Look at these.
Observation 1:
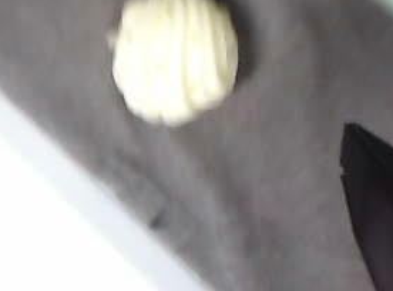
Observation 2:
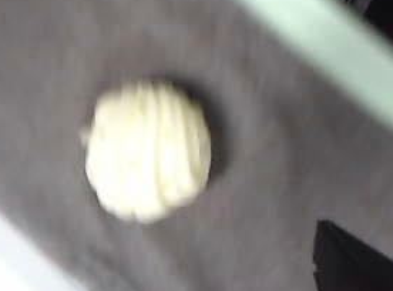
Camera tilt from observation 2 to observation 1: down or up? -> Down.
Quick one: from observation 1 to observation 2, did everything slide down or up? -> Down.
